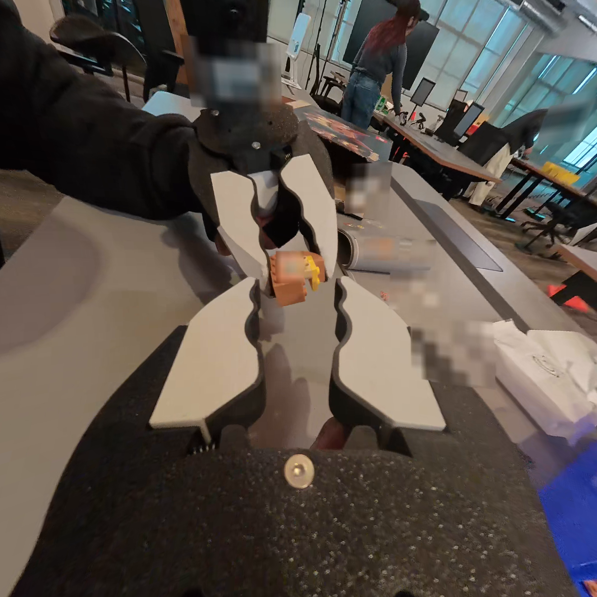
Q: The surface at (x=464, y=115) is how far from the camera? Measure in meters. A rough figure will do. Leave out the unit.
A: 2.79
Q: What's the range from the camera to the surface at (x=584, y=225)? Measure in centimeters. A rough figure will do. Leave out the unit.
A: 317
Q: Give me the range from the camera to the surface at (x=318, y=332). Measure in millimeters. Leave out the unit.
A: 248
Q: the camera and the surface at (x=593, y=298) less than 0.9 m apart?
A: No.
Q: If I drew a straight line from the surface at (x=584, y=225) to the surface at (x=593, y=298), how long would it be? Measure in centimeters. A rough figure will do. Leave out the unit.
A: 305
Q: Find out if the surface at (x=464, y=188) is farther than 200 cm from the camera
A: Yes.
